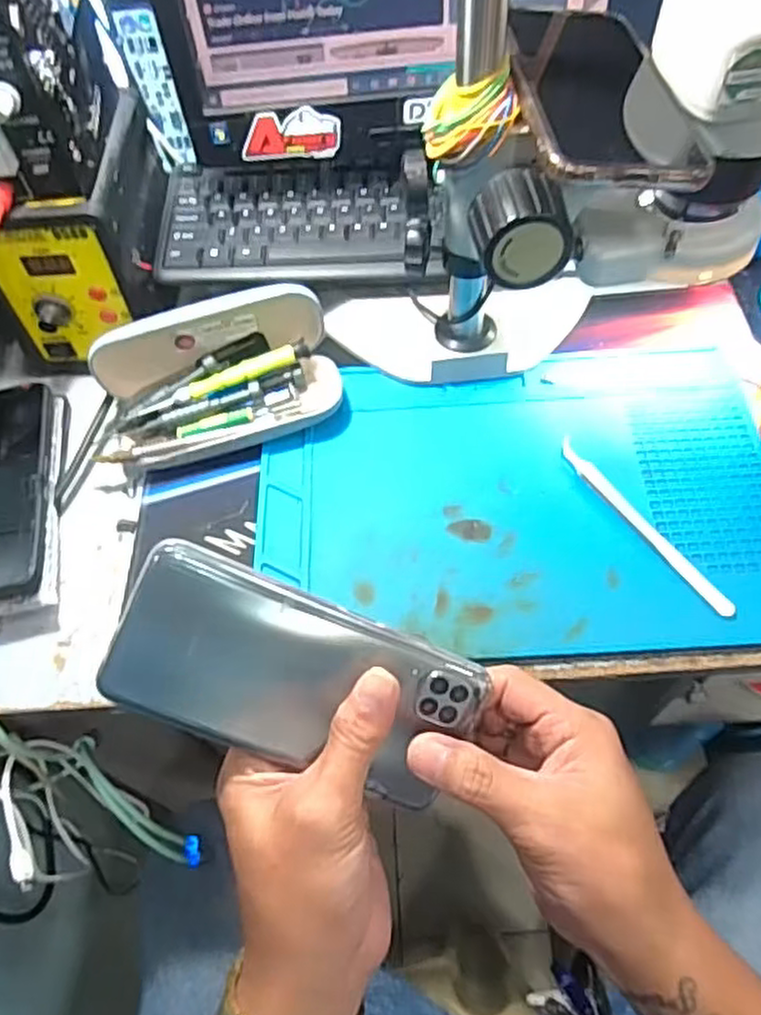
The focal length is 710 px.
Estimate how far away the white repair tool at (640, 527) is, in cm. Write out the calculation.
Edges: (563, 447), (733, 617)
True span across the line of sight ≈ 15.2 cm
Apparent span = sqrt((733 - 563)^2 + (617 - 447)^2) = 240 px
Depth = focal length * true span / apparent span = 710 * 15.2 / 240 = 45.0 cm
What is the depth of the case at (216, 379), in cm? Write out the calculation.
Edges: (95, 452), (342, 384)
True span across the line of sight ≈ 17.8 cm
Apparent span = sqrt((342 - 95)^2 + (452 - 384)^2) = 256 px
Depth = focal length * true span / apparent span = 710 * 17.8 / 256 = 49.4 cm
